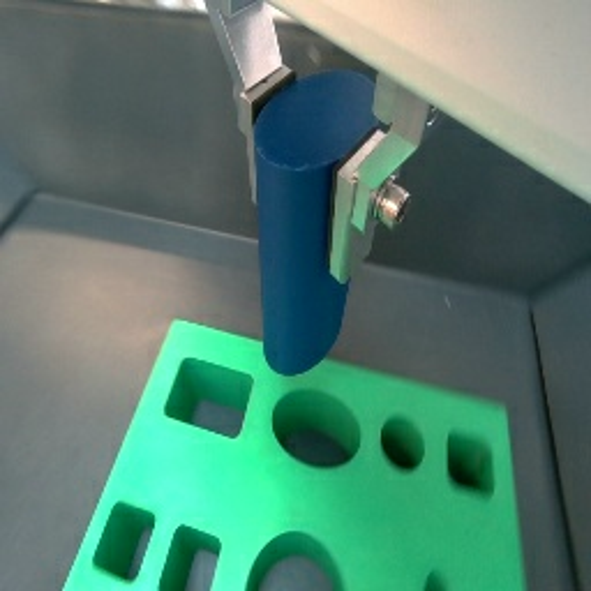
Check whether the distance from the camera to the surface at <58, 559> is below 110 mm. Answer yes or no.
No.
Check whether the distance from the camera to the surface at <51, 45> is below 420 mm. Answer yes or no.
Yes.
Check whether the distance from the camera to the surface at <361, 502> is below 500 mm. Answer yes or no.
Yes.
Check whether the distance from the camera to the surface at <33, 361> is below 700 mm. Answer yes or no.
Yes.
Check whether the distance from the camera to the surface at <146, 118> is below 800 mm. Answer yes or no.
Yes.
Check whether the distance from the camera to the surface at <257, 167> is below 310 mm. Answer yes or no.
Yes.
